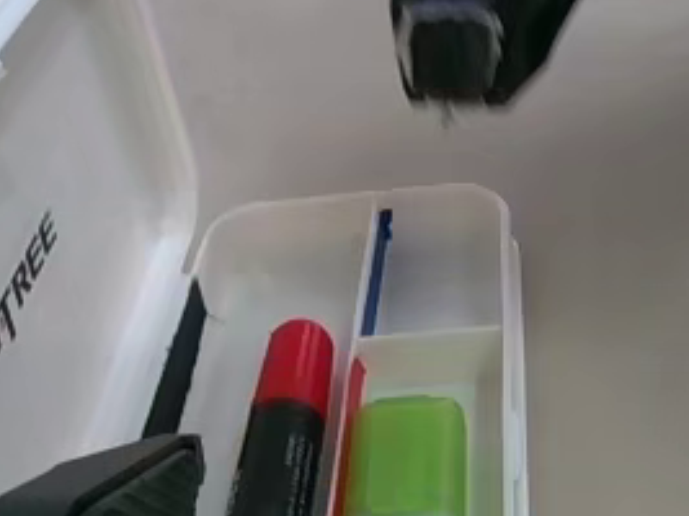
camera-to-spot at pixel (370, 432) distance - 0.22 m
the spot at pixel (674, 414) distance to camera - 0.23 m
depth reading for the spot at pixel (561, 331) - 0.26 m
